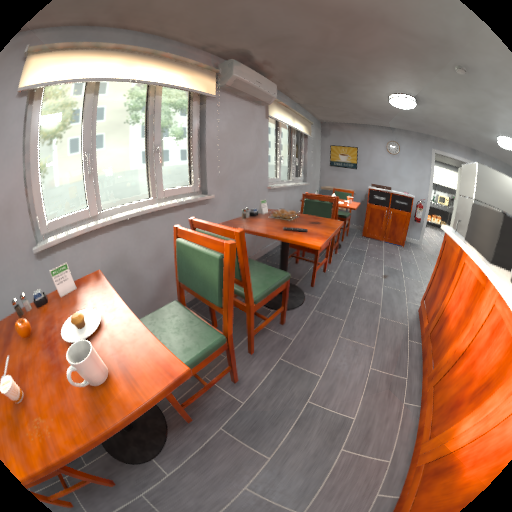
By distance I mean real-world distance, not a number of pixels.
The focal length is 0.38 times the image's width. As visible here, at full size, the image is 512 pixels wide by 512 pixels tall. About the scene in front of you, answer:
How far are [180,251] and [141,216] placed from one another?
0.597 m

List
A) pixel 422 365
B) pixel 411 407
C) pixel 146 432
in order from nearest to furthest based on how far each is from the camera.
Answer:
pixel 146 432
pixel 411 407
pixel 422 365

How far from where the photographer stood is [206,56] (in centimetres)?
109.3

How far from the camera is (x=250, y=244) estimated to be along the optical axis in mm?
2475

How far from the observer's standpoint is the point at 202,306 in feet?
5.720

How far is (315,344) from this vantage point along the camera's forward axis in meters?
1.326

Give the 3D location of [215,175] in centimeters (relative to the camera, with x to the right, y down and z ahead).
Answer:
(-37.7, -74.9, 170.5)

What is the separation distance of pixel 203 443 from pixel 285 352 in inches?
32.60

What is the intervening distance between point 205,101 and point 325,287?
219.7 centimetres

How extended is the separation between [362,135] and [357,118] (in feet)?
1.629

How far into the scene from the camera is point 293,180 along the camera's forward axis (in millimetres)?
3223

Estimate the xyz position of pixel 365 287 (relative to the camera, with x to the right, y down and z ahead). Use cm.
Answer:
(124.4, 35.8, 198.3)

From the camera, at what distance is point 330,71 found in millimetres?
1362

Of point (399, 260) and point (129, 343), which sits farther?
point (399, 260)

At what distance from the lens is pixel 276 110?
6.903 ft

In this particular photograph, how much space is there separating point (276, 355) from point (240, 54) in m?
2.633

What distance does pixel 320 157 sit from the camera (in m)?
3.969

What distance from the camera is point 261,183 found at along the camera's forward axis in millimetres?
2344

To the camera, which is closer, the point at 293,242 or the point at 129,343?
the point at 129,343

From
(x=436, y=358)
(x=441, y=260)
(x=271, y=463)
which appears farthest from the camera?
(x=441, y=260)

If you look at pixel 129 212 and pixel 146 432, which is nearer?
pixel 146 432

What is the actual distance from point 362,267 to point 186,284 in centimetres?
233.0

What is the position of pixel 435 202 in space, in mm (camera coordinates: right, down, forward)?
(5945, -1772, 4431)
